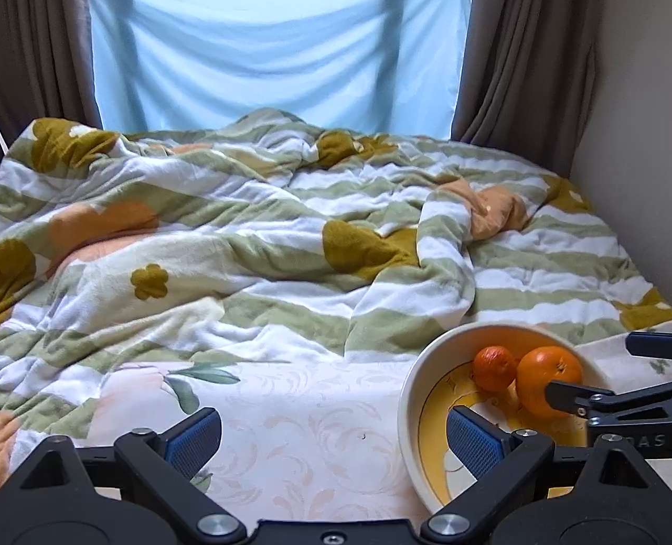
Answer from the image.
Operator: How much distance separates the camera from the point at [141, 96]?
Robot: about 120.3 cm
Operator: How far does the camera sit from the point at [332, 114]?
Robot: about 134.1 cm
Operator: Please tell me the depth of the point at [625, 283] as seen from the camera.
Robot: about 69.2 cm
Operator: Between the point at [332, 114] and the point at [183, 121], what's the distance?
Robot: about 54.3 cm
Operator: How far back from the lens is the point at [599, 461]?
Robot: about 7.0 cm
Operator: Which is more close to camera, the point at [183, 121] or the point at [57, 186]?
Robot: the point at [57, 186]
